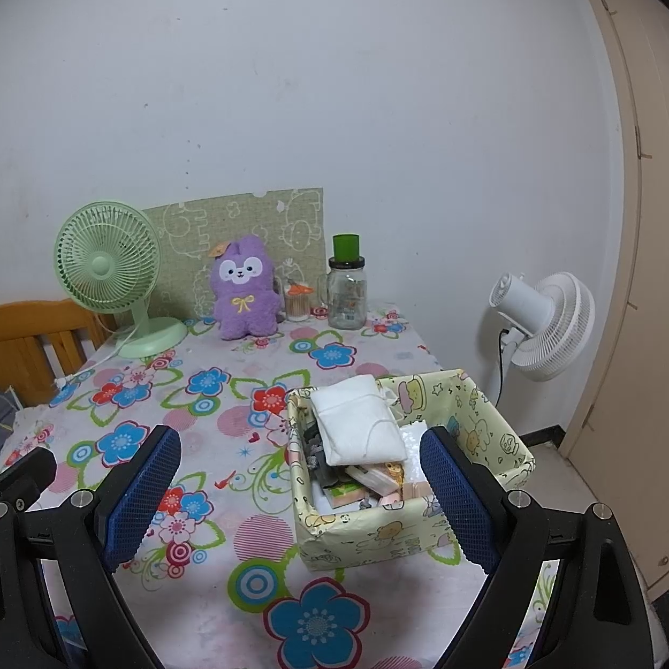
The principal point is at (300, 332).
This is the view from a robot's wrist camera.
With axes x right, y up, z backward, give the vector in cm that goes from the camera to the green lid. (8.6, 18.0, -60.1)
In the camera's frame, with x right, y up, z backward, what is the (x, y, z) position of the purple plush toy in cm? (-11.7, 12.3, -65.1)
